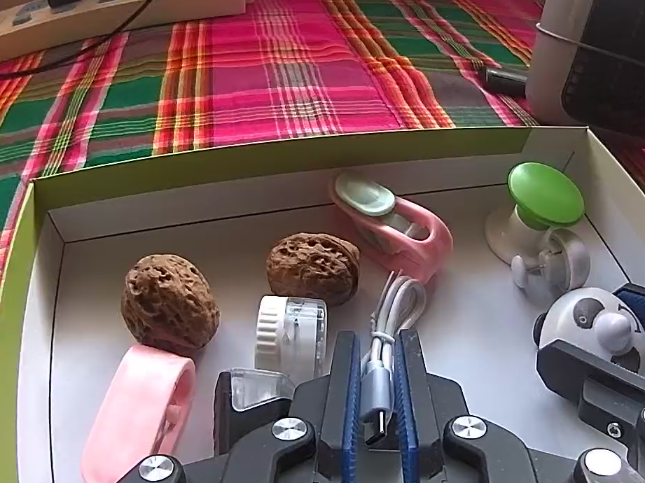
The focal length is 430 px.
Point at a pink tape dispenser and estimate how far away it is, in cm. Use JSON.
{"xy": [407, 240], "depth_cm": 14.4}
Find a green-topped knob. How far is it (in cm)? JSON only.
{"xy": [548, 199], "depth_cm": 15.6}
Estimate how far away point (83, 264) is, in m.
0.138
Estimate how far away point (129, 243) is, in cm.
14.8
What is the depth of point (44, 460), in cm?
8.7
